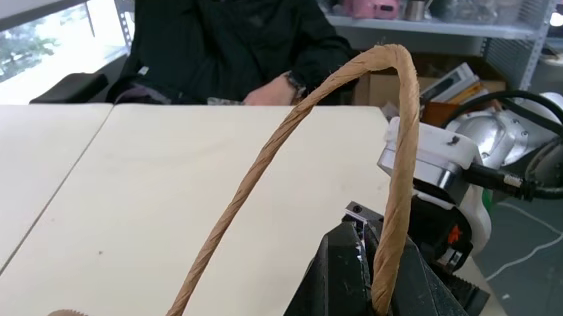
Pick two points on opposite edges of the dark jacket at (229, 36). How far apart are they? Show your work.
True span ≈ 48.1 cm
Edges: (135, 36), (338, 36)
Span in pixels = 338 - 135 = 203 px
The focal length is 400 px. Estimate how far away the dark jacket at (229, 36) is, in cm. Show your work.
Distance = focal length × true span / span in pixels = 400 × 48.1 / 203 = 94.8 cm
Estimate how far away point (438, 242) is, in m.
0.216
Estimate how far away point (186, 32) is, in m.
0.883
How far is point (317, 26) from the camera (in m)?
0.955
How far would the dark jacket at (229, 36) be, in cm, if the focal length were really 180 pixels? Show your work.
Distance = focal length × true span / span in pixels = 180 × 48.1 / 203 = 42.7 cm
